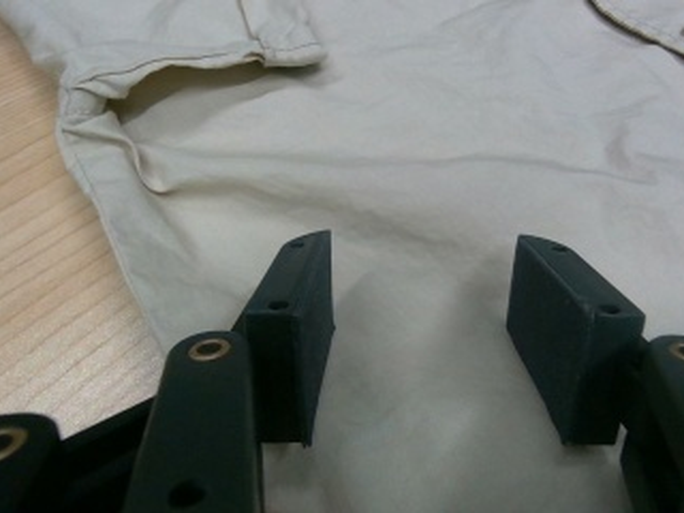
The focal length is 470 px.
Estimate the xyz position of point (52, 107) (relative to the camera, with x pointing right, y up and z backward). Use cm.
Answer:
(-8.7, 4.5, -14.7)

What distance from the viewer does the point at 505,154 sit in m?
0.13

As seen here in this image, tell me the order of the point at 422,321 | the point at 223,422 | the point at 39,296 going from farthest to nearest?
the point at 39,296 > the point at 422,321 > the point at 223,422

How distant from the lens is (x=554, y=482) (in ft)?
0.26

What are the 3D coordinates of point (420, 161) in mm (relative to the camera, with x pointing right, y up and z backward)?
(22, 27, -130)

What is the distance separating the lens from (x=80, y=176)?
0.350 ft

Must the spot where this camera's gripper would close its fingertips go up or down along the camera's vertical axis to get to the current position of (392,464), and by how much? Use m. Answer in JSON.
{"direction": "down", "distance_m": 0.029}

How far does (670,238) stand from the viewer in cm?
11.2

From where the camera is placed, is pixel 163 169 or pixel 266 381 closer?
pixel 266 381

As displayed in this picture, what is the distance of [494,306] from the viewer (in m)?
0.10

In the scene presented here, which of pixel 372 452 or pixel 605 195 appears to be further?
pixel 605 195

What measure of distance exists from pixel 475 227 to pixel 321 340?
0.04 metres

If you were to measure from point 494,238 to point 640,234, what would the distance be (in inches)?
1.46

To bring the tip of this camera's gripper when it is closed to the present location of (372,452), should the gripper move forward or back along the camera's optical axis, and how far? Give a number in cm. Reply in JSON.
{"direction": "back", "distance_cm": 2.9}

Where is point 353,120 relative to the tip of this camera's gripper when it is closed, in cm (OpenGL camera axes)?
(-1.5, 4.8, -2.6)

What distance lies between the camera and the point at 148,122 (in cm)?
13.8

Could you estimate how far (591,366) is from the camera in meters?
0.07

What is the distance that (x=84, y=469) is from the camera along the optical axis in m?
0.06

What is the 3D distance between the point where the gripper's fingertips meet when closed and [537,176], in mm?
49

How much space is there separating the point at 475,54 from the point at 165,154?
0.334 feet

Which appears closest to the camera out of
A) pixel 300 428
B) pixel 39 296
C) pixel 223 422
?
pixel 223 422

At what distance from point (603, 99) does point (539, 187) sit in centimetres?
5.3

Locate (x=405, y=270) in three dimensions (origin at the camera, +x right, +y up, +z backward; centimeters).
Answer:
(1.4, -0.3, -10.3)

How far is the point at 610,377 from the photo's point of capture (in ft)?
0.22

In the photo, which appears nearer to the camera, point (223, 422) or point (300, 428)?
point (223, 422)

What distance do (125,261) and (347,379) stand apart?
0.05 metres

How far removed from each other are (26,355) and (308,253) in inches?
2.84
